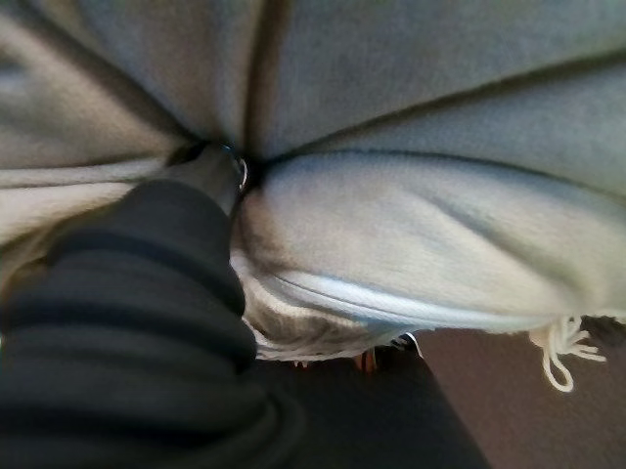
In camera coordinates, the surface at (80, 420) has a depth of 0.038 metres.
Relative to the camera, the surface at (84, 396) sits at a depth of 0.039 metres.
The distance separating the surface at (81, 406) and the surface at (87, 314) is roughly 0.011 metres.
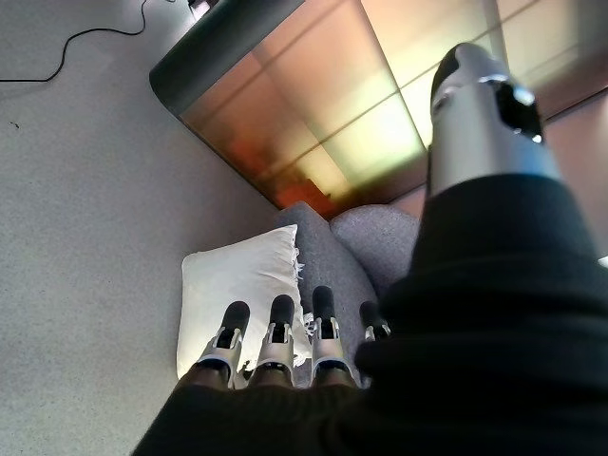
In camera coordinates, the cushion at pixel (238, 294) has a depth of 0.780 metres.
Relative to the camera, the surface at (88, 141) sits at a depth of 0.905 metres.
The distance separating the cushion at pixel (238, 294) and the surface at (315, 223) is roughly 0.418 metres.
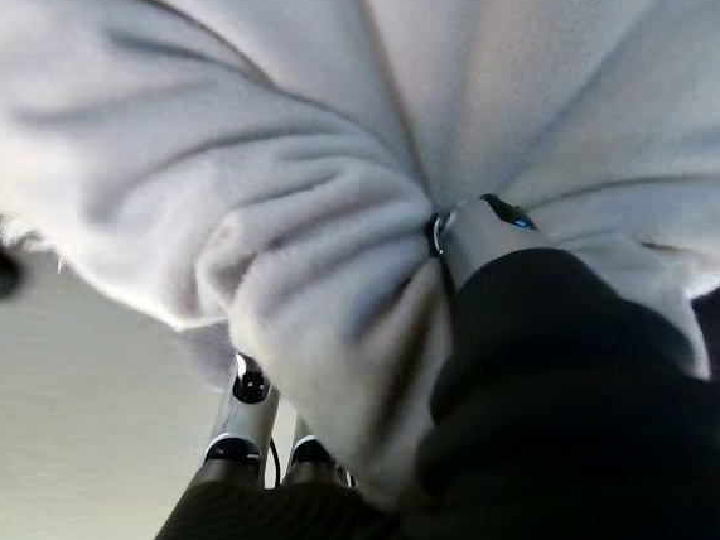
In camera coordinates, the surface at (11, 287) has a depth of 0.436 metres.
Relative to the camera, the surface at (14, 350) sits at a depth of 0.450 metres.
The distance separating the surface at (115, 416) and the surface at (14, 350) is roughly 0.153 metres.
